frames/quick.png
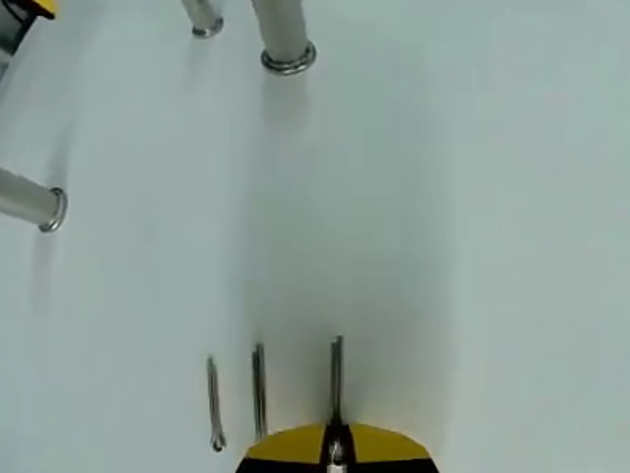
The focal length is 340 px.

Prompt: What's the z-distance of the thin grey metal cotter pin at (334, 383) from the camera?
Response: It's 0.117 metres away.

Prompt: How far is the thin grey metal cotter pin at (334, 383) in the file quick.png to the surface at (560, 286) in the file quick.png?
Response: About 0.107 metres.

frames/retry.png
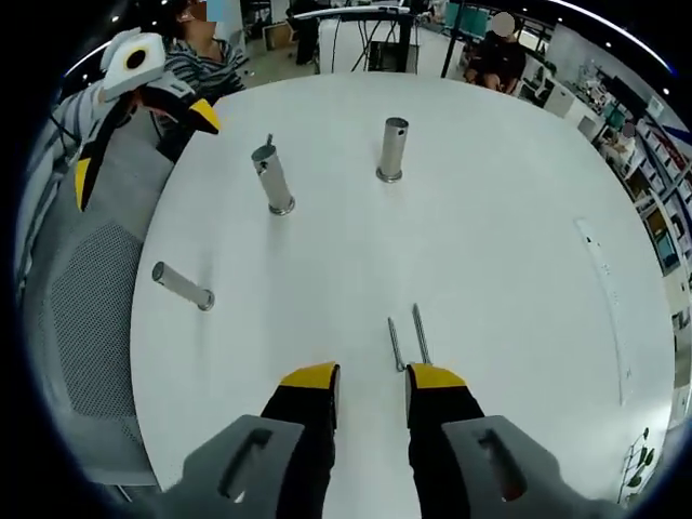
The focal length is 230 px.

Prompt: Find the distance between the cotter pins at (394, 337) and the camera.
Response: It's roughly 0.152 metres from the lens.

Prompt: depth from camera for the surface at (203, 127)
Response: The surface at (203, 127) sits about 0.152 metres away.

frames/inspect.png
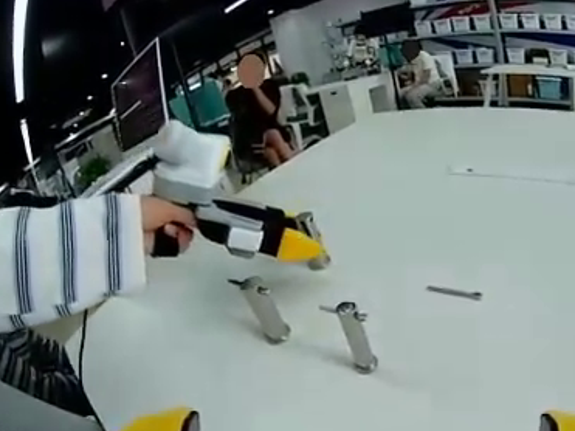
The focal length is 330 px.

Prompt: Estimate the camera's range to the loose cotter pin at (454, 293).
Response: Its depth is about 0.254 metres.

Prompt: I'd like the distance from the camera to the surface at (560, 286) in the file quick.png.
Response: Depth: 0.118 metres.

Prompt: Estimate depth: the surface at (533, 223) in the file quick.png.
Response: That's 0.125 metres.

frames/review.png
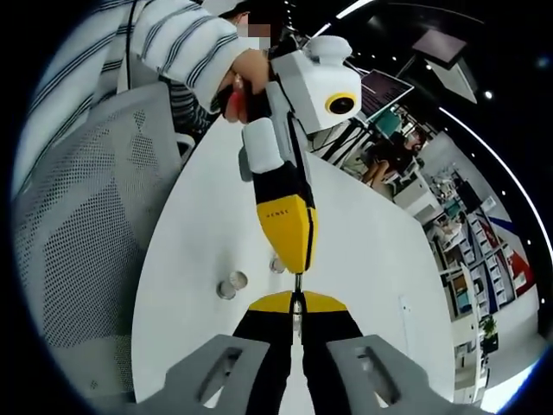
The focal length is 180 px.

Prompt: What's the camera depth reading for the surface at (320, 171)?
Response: I'd say 0.528 metres.

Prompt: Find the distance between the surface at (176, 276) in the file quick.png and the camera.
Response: Maybe 0.131 metres.

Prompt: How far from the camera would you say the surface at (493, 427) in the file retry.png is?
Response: About 0.050 metres from the camera.

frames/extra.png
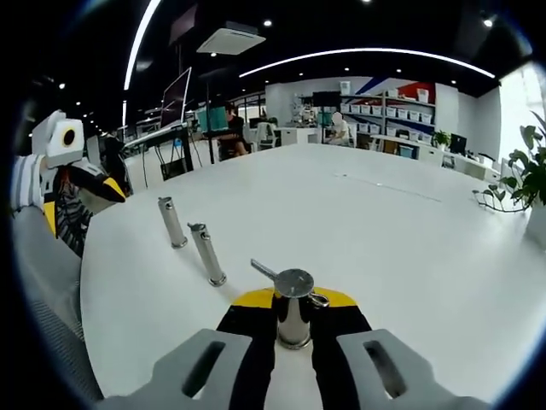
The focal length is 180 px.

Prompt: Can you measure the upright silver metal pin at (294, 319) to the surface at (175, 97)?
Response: Just about 0.858 metres.

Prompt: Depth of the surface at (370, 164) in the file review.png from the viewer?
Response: That's 2.073 metres.

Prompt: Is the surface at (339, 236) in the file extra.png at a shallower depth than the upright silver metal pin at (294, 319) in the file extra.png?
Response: no

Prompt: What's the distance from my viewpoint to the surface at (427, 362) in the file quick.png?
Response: I'd estimate 0.116 metres.

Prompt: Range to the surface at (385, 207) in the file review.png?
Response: The camera is 0.674 metres from the surface at (385, 207) in the file review.png.

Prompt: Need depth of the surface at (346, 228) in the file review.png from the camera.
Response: I'd say 0.431 metres.

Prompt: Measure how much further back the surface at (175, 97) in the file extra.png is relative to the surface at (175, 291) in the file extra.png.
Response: Roughly 0.419 metres.

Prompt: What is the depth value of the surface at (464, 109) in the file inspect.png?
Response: Around 0.908 metres.

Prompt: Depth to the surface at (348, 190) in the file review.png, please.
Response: Approximately 0.559 metres.

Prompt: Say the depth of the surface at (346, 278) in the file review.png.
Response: The camera is 0.336 metres from the surface at (346, 278) in the file review.png.

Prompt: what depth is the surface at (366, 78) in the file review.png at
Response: Estimated at 0.627 metres.

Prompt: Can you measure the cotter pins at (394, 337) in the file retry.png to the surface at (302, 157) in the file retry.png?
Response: Somewhere around 0.207 metres.

